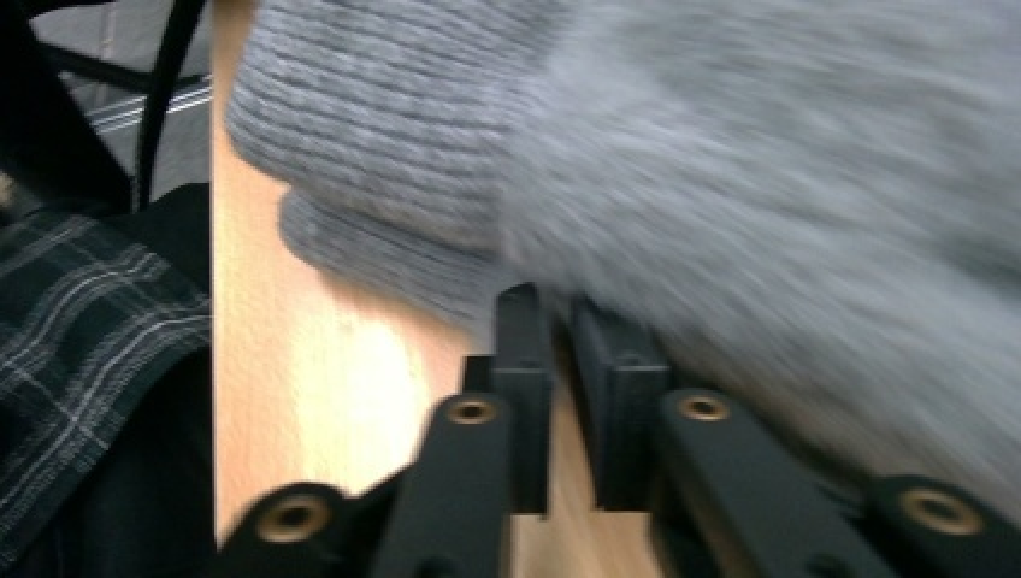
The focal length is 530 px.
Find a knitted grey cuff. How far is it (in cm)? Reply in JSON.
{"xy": [449, 280], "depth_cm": 11.8}
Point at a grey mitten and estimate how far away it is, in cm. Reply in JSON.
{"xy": [764, 189], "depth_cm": 8.0}
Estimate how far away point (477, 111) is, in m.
0.10
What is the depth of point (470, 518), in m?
0.05
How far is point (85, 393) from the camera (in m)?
0.20
